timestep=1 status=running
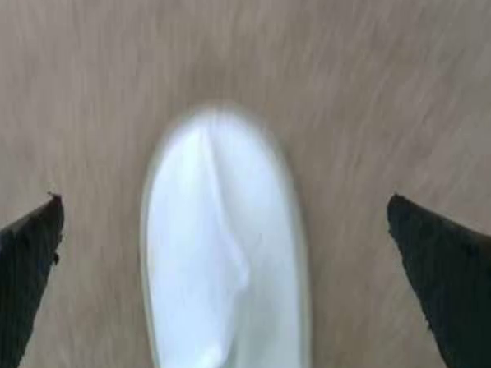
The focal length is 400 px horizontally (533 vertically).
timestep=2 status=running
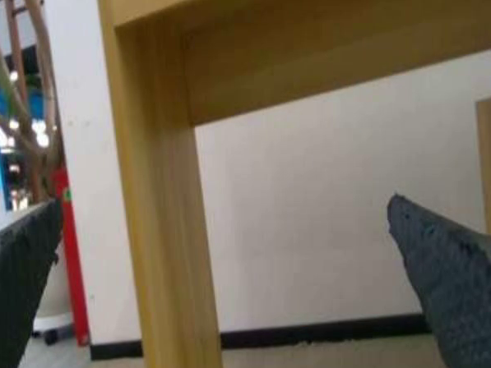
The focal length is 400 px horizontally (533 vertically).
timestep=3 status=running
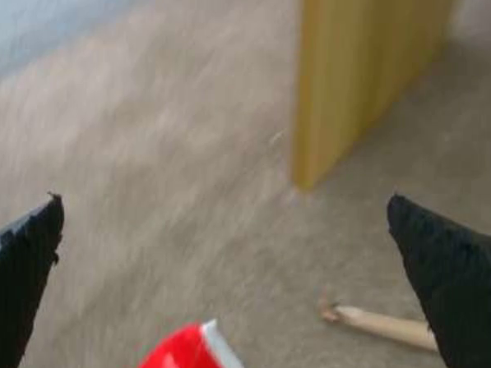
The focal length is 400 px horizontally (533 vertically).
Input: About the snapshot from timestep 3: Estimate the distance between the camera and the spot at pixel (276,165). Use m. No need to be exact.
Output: ~0.45 meters
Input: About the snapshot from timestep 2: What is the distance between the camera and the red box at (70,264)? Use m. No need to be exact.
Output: ~1.50 meters
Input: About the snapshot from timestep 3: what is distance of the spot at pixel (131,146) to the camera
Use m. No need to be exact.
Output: ~0.48 meters
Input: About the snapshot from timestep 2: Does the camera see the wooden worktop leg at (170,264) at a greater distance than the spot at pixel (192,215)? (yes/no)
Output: no
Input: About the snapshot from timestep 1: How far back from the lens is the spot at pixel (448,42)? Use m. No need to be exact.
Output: ~0.28 meters
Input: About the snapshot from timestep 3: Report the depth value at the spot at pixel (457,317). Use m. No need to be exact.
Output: ~0.10 meters
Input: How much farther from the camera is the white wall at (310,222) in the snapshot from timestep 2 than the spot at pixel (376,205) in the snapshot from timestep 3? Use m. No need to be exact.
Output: 0.80 meters
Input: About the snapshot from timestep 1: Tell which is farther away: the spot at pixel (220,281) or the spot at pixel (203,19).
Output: the spot at pixel (203,19)
